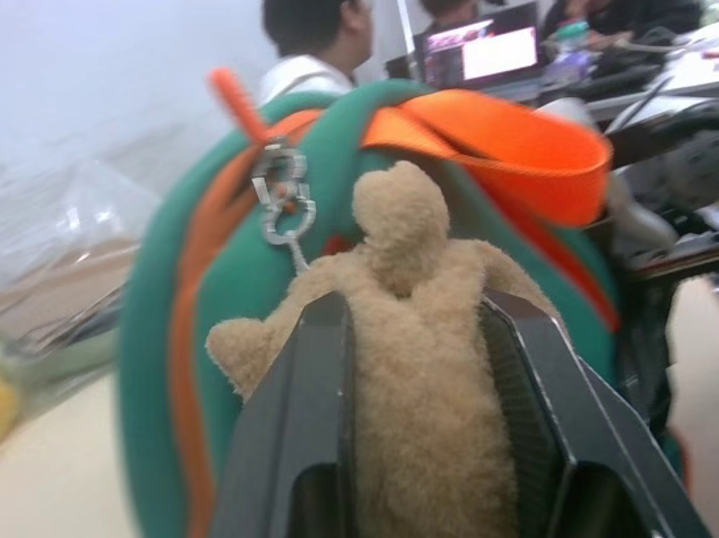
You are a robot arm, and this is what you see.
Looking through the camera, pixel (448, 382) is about 3.0 in away.
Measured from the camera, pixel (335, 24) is 37.8 in away.
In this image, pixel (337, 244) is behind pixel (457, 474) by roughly 2.0 in.
